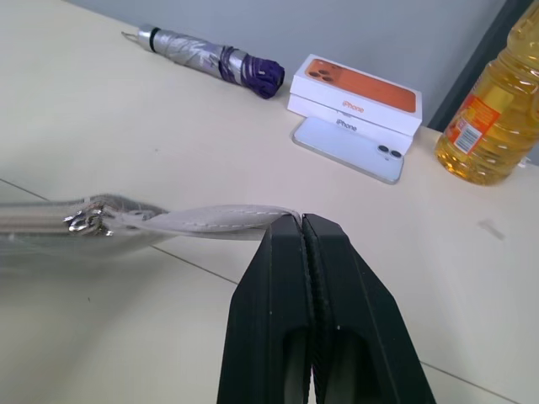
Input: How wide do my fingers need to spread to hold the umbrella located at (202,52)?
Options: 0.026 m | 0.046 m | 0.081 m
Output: 0.046 m
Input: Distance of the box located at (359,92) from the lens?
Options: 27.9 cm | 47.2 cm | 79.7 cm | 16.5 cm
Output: 47.2 cm
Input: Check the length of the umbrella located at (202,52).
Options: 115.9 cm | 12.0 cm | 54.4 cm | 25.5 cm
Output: 25.5 cm
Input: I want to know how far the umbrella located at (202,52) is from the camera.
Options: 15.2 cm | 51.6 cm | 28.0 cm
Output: 51.6 cm
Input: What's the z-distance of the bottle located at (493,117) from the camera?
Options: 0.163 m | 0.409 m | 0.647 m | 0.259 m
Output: 0.409 m
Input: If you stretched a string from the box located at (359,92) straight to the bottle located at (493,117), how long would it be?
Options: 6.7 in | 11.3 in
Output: 6.7 in
